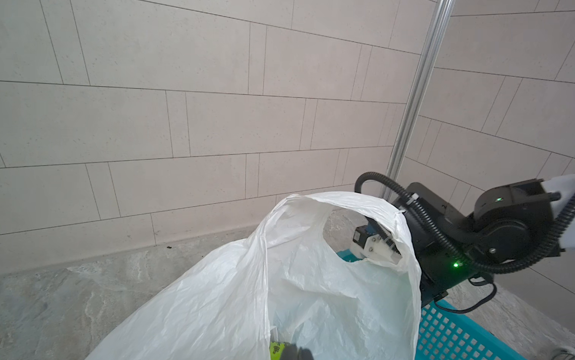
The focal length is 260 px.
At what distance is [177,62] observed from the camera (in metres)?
0.531

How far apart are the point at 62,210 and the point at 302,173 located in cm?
56.6

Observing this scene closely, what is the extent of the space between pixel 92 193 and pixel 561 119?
1026mm

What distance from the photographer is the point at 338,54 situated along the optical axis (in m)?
0.689

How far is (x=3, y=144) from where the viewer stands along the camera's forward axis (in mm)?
454

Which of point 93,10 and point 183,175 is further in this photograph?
point 183,175

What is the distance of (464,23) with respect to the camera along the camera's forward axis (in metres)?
0.735

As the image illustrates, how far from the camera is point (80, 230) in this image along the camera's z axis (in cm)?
55.1

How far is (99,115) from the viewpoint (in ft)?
1.647

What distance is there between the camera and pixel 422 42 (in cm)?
80.6

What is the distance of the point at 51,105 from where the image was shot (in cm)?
46.6

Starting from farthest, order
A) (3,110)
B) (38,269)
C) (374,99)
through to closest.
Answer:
(374,99) → (38,269) → (3,110)

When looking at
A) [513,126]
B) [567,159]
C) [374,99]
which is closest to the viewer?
[567,159]

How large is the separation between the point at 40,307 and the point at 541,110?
1.093 meters

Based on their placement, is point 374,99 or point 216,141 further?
point 374,99

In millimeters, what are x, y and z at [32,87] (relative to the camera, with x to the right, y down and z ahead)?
(-420, -139, 448)

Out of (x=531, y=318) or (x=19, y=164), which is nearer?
(x=19, y=164)

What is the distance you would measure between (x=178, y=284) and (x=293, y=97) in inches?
21.98

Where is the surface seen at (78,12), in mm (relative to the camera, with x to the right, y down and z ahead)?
(-332, -246, 445)

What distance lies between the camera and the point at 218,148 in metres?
0.631

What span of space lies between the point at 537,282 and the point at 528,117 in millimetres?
385

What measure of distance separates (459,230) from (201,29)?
542mm

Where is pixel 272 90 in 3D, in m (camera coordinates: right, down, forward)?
(-0.037, -0.195, 0.641)
